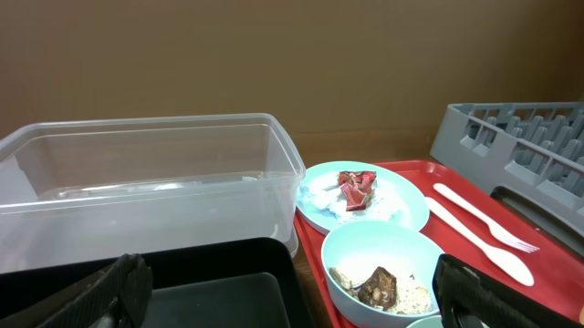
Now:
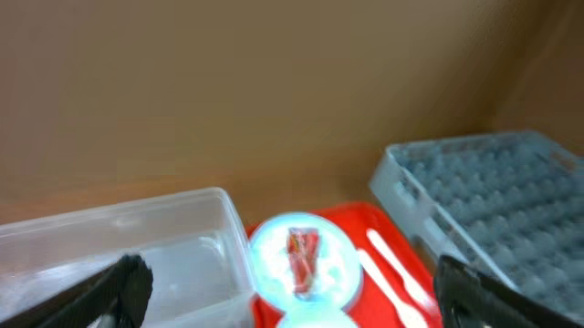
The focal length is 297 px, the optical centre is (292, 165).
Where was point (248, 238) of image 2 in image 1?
hidden
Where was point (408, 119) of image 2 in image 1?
[470, 99]
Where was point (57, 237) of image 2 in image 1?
[104, 145]
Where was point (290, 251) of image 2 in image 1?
[342, 183]
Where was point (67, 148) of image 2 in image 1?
[128, 91]
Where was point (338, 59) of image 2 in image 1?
[388, 18]
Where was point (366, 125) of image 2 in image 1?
[422, 101]
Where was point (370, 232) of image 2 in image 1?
[436, 185]
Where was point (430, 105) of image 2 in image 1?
[494, 83]
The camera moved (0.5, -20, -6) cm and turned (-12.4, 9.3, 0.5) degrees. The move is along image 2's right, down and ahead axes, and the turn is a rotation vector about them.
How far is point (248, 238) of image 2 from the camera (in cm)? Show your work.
Same point in image 1: hidden, so can't triangulate
Depth ≈ 50.1 cm
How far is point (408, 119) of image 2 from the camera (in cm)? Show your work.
Same point in image 1: (470, 99)
Lens distortion: small
Without the rotation = (470, 99) rotated by (12.4, -9.3, -0.5) degrees = (419, 34)
Parallax in y = 34 - 119 = -85 px
Pixels from centre = 34 - 165 = -131 px
Depth = (focal length × move down - pixels from centre × move ahead) / parallax = (297 × (-20) - (-131) × (-6)) / (-85) = (-5940 - 786) / (-85) = -6726 / (-85) = 79.1 cm
